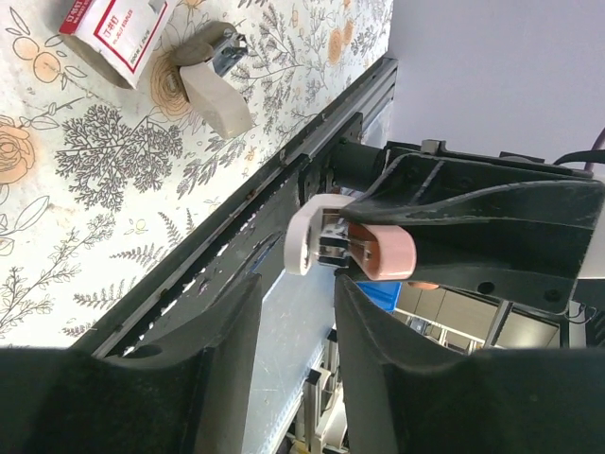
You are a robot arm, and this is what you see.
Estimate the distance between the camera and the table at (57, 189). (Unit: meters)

It's 0.179m away.

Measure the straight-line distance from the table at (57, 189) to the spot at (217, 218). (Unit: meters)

Around 0.147m.

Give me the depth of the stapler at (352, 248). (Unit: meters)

Roughly 0.166m from the viewpoint.

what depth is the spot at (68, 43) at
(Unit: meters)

Maybe 0.164m.

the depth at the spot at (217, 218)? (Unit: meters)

Looks like 0.318m.

